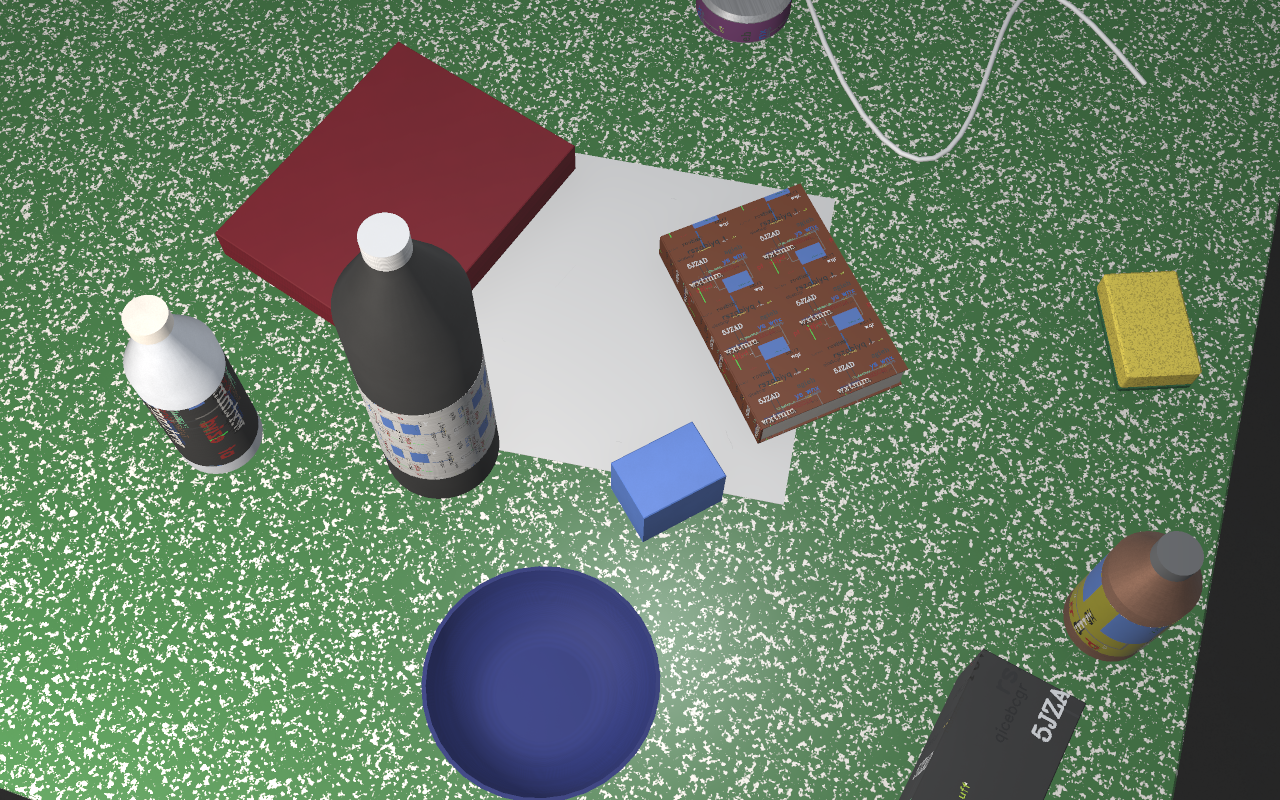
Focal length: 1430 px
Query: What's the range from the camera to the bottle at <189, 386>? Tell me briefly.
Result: Estimated at 96.9 centimeters.
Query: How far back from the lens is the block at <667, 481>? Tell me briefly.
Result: Looks like 104.0 centimeters.
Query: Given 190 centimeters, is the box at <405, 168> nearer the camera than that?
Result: yes
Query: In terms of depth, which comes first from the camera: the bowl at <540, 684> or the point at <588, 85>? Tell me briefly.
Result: Looks like the bowl at <540, 684>.
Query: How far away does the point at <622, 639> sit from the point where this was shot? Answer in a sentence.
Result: It's roughly 102.2 centimeters from the lens.
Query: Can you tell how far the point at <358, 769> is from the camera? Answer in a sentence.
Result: Its depth is about 100.3 centimeters.
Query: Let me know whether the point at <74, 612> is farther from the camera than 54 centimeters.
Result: yes
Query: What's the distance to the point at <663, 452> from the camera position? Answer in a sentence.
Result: It's roughly 104.9 centimeters from the lens.
